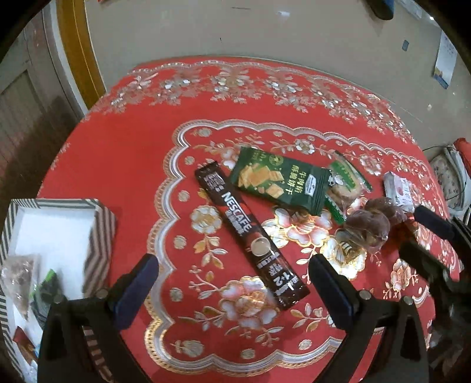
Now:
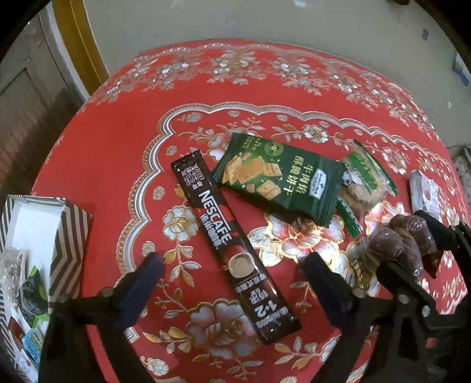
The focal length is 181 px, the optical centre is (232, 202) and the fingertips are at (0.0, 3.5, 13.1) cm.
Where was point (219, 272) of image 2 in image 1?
[243, 254]
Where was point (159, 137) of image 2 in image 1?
[176, 148]
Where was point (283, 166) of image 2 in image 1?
[284, 173]
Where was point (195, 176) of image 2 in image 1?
[217, 182]
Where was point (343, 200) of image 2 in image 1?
[330, 197]
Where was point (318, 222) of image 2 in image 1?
[312, 213]
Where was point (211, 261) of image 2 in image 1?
[235, 247]
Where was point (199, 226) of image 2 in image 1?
[223, 220]
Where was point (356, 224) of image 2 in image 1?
[341, 214]
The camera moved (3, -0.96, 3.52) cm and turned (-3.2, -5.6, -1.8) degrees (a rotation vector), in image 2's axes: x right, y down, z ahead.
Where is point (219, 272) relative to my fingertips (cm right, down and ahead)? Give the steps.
Match in image 1: (243, 254)
Lens distortion: small
With the camera's turn undone = (243, 254) rotated by (3.2, 5.6, 1.8) degrees = (259, 244)
Parallax in x = 259 − 219 = 40 px
Pixels from centre = 259 − 232 = 27 px
Depth = (focal length × move right − pixels from centre × move ahead) ÷ parallax = (181 × 3 − 27 × 3.52) ÷ 40 = (543 − 95.04) ÷ 40 = 447.96 ÷ 40 = 11.2 cm
Right of the camera ≈ -0.8 cm
Down from the camera ≈ 4.5 cm
Offset = (right, down, depth) − fingertips = (-0.8, 4.5, 11.2) − (0.0, 3.5, 13.1) = (-0.8, 1.0, -1.9) cm
Between the fingers? yes
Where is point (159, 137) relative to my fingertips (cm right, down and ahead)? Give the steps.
Match in image 1: (176, 148)
Lens distortion: too large to triangulate
Depth by eye ≈ 16.4 cm
Right of the camera ≈ -7.4 cm
Down from the camera ≈ -6.6 cm
Offset = (right, down, depth) − fingertips = (-7.4, -6.6, 16.4) − (0.0, 3.5, 13.1) = (-7.4, -10.1, 3.3) cm
Between the fingers? no
